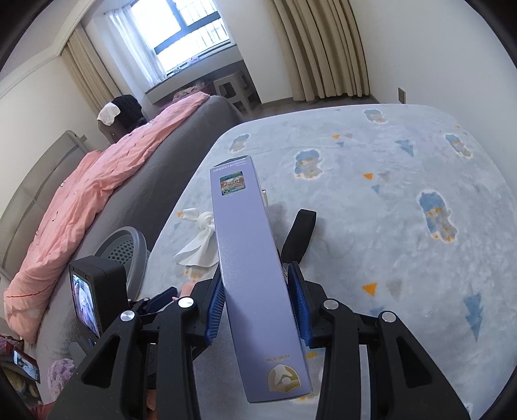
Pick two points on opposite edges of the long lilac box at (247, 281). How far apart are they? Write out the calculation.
Physical size ≈ 3.2 cm
Edges: (224, 287), (285, 273)
Size in the image = √((285 − 224)² + (287 − 273)²) = 63 px
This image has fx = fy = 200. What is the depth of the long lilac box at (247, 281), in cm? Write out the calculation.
Depth = focal length × physical size ÷ size in the image = 200 × 3.2 ÷ 63 = 10.2 cm
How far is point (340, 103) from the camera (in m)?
1.381
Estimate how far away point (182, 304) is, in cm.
7.3
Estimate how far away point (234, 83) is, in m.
1.693
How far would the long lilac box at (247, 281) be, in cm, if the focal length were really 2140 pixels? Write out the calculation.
Depth = focal length × physical size ÷ size in the image = 2140 × 3.2 ÷ 63 = 108.7 cm
